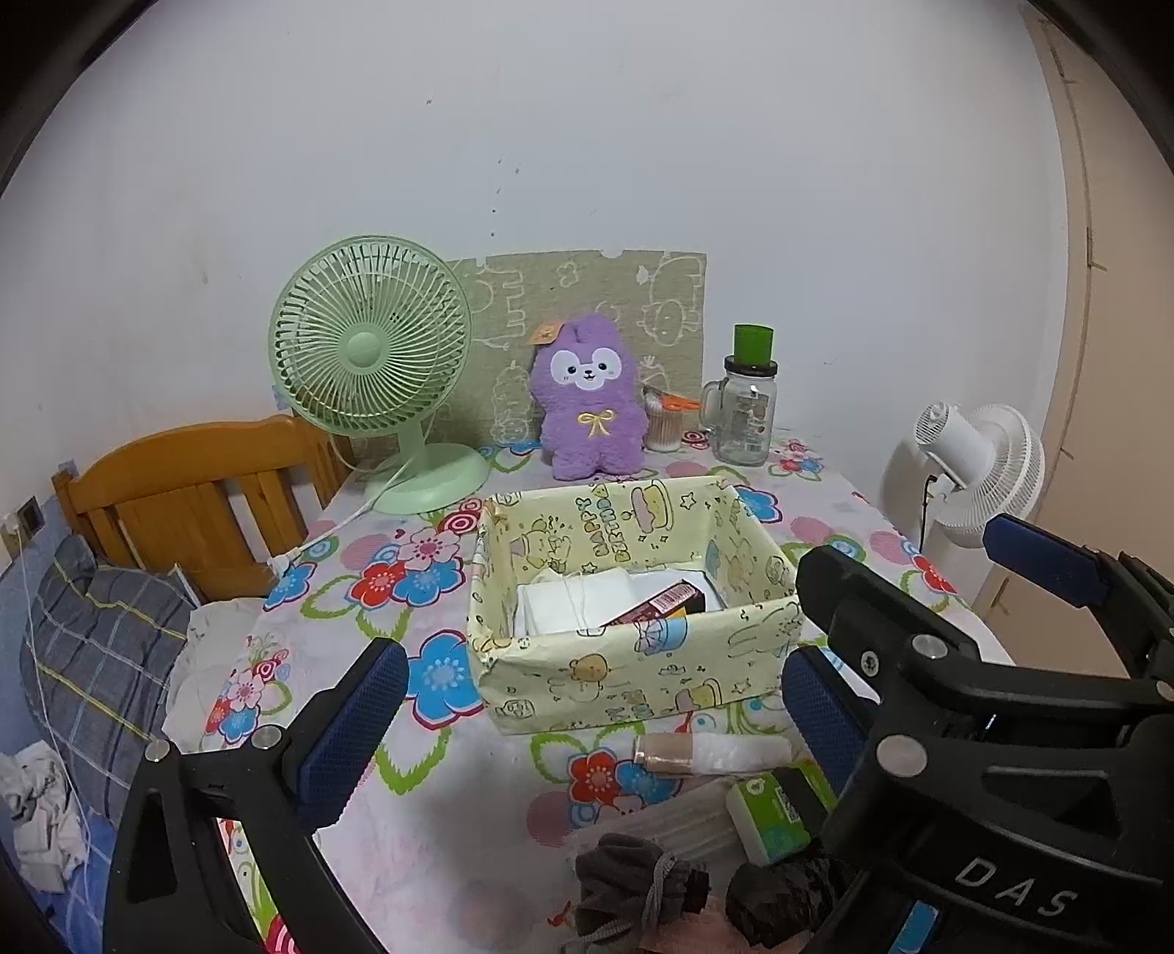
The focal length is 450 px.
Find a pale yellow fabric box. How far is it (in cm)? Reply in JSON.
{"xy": [633, 671], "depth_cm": 23.6}
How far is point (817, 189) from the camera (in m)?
0.514
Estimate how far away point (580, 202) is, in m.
0.515
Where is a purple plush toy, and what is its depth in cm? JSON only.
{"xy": [585, 376], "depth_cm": 55.3}
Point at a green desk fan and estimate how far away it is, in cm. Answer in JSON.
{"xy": [373, 323], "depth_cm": 36.5}
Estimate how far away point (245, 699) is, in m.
0.273
